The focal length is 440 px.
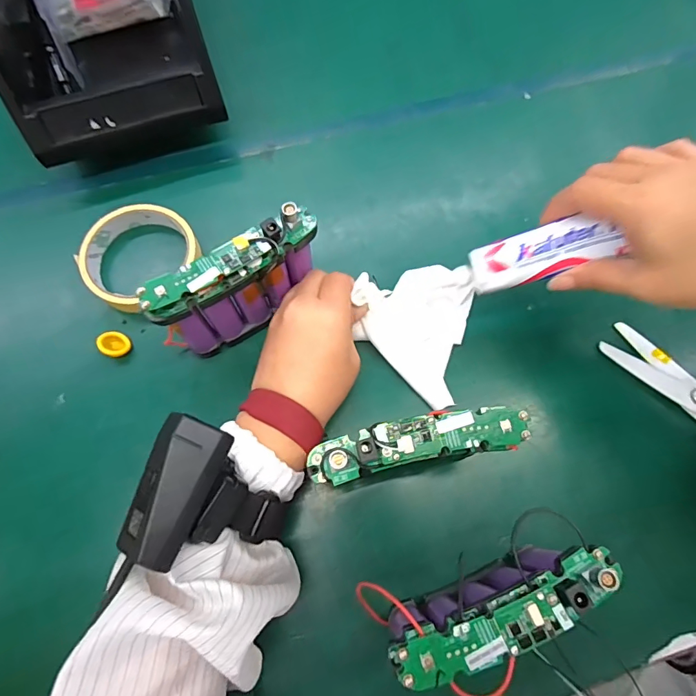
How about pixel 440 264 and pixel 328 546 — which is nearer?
pixel 328 546

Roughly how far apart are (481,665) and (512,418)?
11.4 cm

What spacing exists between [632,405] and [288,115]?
0.388 metres

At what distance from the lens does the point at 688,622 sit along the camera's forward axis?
28.6 cm

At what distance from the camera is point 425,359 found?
33.8 centimetres

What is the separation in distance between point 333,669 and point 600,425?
0.248m

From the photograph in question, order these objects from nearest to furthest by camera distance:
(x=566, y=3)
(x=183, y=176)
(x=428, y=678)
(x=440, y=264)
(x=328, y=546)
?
(x=428, y=678)
(x=328, y=546)
(x=440, y=264)
(x=183, y=176)
(x=566, y=3)

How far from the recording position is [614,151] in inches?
16.09

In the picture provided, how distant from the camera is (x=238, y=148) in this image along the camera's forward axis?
0.404 meters

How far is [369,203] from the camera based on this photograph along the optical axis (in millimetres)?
387

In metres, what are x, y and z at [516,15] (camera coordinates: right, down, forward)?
(0.168, -0.331, 0.443)

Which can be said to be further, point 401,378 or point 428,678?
point 401,378

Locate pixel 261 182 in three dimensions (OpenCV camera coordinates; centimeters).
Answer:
(-7.6, -14.7, 39.4)

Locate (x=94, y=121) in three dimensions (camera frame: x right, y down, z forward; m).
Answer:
(-0.199, -0.178, 0.348)

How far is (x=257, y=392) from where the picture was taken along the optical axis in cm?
28.7

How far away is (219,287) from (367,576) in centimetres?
21.7

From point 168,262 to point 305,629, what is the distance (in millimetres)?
293

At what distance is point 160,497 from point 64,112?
311 mm

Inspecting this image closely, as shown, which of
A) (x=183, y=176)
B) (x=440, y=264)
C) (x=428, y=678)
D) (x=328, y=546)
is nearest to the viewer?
(x=428, y=678)

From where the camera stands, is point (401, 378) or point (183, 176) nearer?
point (401, 378)

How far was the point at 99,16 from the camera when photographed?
409mm

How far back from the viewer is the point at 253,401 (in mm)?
284

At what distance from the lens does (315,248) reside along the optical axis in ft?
1.205
